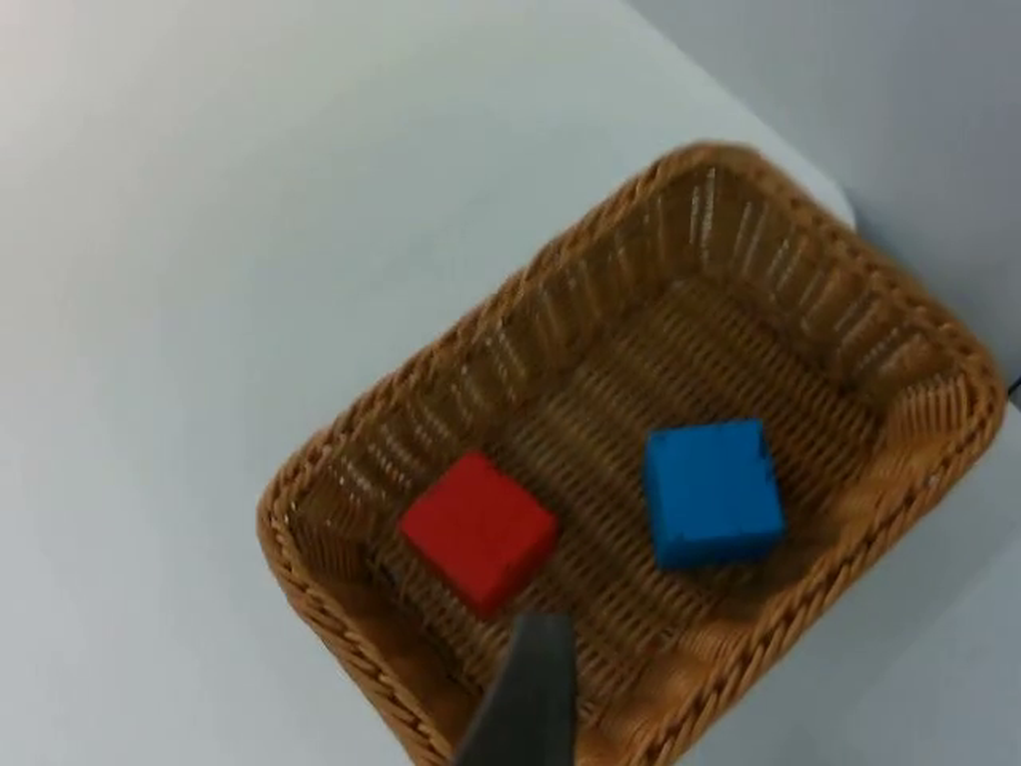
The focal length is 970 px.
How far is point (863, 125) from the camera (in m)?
0.493
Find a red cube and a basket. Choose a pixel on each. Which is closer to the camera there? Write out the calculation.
Red cube: at (476, 532), depth ≈ 40.8 cm
Basket: at (894, 401), depth ≈ 46.4 cm
Depths: 40.8 < 46.4
Closer: red cube
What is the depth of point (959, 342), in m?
0.425
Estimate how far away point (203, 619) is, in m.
0.461
